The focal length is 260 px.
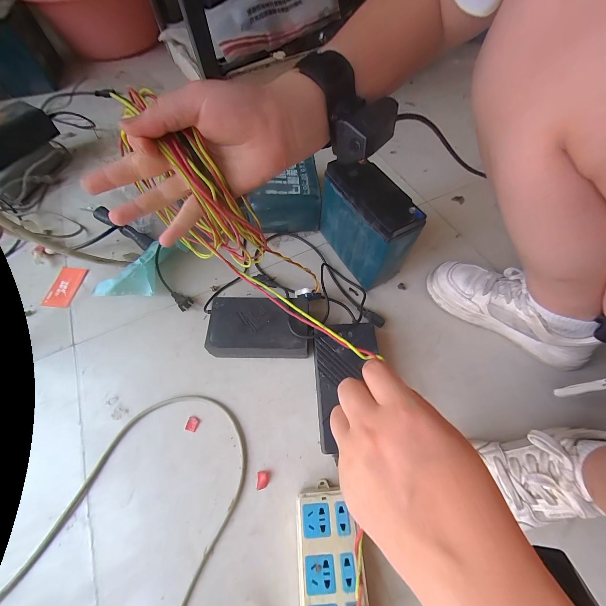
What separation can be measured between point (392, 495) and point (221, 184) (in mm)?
239

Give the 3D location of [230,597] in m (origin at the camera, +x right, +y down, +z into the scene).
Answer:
(-0.088, 0.361, 0.316)

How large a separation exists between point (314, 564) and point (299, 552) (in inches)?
0.79

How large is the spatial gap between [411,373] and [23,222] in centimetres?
82.6

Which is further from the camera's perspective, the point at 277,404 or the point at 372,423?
the point at 277,404

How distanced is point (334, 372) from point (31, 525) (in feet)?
1.524

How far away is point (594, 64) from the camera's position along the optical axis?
0.489 feet

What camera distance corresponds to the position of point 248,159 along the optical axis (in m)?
0.209

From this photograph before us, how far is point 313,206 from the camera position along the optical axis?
0.519 m

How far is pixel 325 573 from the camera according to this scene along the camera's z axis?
303 millimetres

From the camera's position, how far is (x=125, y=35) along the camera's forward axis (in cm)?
79.0

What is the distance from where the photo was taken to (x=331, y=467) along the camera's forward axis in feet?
1.247

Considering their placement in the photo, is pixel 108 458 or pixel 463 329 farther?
pixel 463 329

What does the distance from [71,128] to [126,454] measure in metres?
0.868

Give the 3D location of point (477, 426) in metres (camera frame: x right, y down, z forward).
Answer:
(0.265, 0.187, 0.393)

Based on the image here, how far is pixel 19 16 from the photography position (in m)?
0.717

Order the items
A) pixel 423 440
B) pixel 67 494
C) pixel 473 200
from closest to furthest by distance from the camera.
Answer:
pixel 423 440 < pixel 67 494 < pixel 473 200

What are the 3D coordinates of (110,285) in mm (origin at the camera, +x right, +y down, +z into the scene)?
(-342, -32, 459)

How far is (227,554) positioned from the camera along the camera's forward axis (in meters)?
0.335

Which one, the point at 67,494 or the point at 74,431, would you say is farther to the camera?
the point at 74,431

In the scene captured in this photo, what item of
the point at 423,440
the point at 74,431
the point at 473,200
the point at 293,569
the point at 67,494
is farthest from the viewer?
the point at 473,200

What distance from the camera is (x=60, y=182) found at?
63.9cm

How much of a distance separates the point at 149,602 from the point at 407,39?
0.686 meters
